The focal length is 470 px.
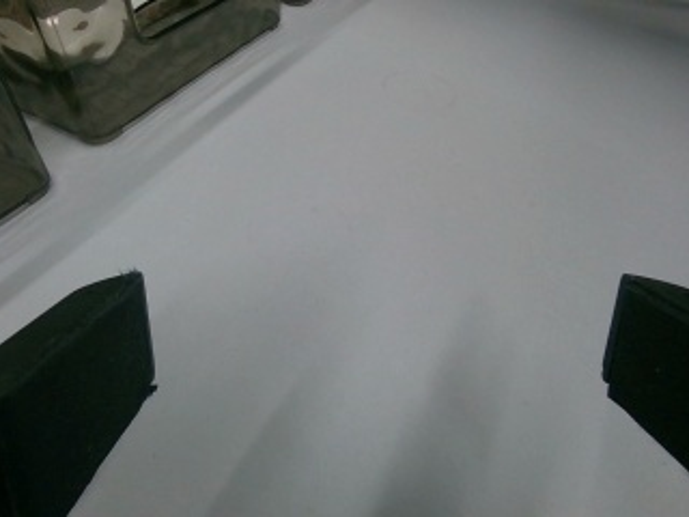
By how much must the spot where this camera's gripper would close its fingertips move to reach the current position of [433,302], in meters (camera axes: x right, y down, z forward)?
(0.024, 0.008, 0.053)

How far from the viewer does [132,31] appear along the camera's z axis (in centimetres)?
18.8

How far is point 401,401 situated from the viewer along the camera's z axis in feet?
0.466

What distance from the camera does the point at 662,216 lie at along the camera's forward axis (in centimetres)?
20.8

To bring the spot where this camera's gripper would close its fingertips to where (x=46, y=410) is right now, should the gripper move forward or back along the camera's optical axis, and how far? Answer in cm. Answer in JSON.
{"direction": "back", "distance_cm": 5.4}

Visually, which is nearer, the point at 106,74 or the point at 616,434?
the point at 616,434

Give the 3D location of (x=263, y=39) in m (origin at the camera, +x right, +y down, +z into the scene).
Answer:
(-0.047, -0.128, 0.272)

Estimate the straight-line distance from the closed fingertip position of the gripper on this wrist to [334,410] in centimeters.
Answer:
4.6

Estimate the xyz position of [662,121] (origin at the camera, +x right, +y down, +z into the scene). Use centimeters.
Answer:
(17.4, -7.5, 25.7)

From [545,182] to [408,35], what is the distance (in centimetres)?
14.0

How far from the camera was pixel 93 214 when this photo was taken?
0.580ft

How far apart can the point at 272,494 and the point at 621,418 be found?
10.9 centimetres

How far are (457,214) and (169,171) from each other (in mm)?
123

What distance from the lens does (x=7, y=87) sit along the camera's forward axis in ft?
0.499

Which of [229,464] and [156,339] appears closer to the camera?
[229,464]

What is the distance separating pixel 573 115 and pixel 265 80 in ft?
0.545

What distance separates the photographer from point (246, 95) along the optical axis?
0.770ft

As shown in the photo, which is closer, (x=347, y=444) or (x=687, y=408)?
(x=687, y=408)

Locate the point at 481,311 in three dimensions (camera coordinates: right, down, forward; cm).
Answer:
(4.8, 1.9, 16.6)

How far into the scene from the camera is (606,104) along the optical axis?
262 millimetres

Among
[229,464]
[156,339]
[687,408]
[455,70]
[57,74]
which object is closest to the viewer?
[687,408]

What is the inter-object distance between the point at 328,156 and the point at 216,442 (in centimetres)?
13.1

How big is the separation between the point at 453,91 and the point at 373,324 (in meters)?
0.158

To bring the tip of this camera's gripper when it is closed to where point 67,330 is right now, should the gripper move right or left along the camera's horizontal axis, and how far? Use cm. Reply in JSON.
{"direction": "left", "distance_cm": 4.7}

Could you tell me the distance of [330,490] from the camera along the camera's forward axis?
0.124 m

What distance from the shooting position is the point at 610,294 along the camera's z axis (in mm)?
177

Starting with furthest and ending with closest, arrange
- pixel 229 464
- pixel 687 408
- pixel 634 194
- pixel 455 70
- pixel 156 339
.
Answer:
pixel 455 70 > pixel 634 194 > pixel 156 339 > pixel 229 464 > pixel 687 408
